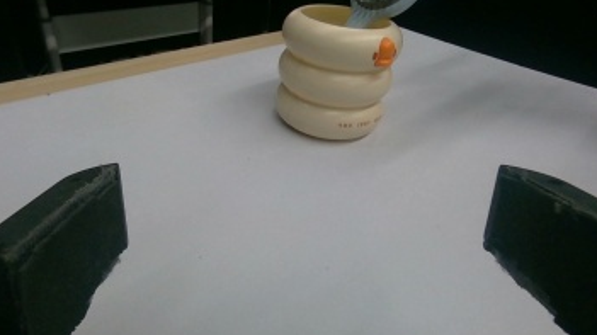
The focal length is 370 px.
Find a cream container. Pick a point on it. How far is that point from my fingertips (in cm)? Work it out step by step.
Where the fingertips would meet: pixel (303, 177), depth: about 11.4 cm
Cream container: pixel (335, 58), depth: about 28.7 cm
Ahead = object depth - fingertip depth = 28.7 - 11.4 = 17.3 cm
Right of the fingertips: about 4.0 cm
Down from the fingertips: about -8.1 cm
Total distance = sqrt(ahead^2 + right^2 + down^2) = sqrt(17.3^2 + 4.0^2 + (-8.1)^2) = 19.5 cm
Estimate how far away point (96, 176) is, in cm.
7.6
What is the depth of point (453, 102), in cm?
43.8
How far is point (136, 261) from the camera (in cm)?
21.0
